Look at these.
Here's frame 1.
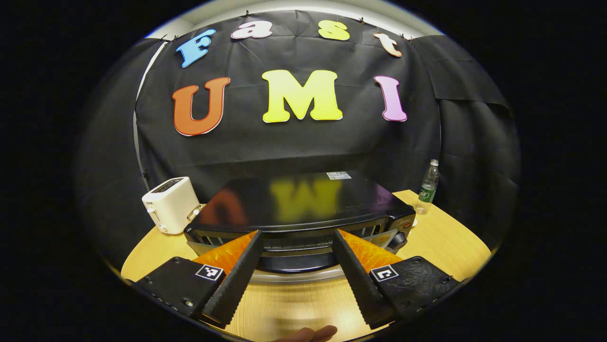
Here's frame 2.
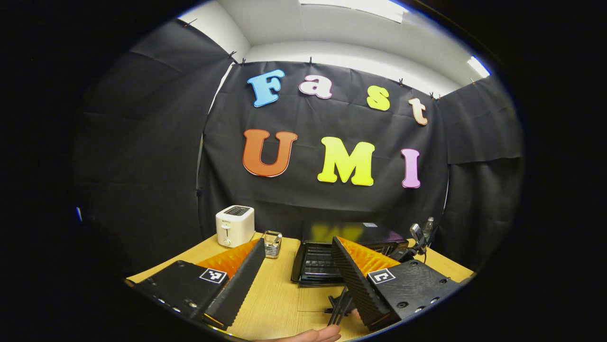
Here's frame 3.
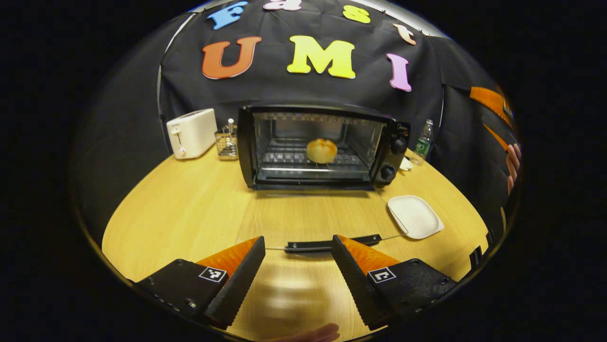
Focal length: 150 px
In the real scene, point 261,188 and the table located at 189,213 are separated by 16.2 centimetres, point to point.
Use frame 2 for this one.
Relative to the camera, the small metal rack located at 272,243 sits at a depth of 48.2 centimetres.
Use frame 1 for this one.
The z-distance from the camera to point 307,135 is 57.7 centimetres.
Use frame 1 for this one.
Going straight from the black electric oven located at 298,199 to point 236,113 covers 50.8 centimetres.
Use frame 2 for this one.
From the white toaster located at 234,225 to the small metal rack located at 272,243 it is 15.1 centimetres.
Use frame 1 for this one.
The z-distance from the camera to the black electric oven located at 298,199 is 21.6 centimetres.
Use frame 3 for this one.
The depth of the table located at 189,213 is 22.6 centimetres.
